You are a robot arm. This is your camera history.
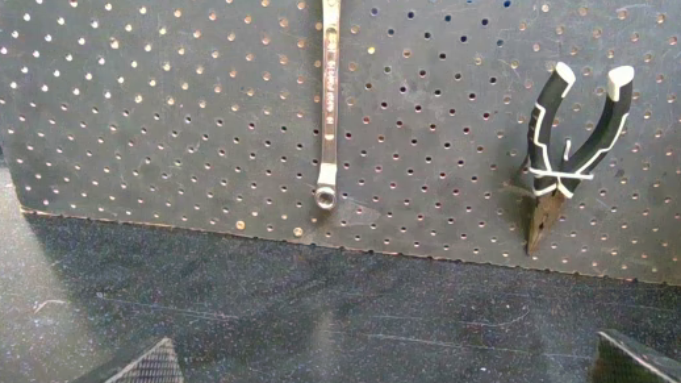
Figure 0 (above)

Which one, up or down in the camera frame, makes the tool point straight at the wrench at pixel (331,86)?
up
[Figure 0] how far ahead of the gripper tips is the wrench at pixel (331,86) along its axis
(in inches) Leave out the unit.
9.8
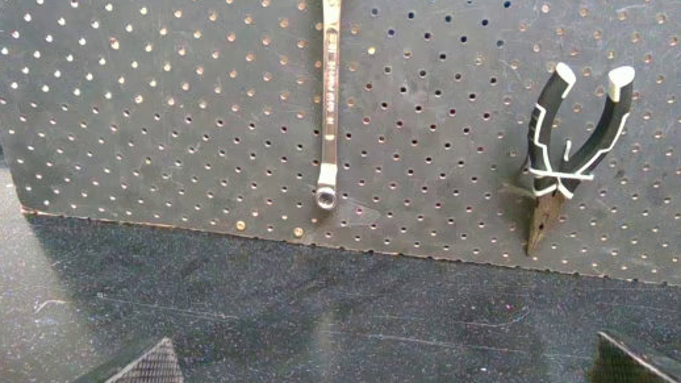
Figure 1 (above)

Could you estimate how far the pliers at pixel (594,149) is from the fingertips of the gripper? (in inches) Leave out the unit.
9.8
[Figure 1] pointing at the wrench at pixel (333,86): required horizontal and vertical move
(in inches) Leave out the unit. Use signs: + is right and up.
[-1.8, 0.4]
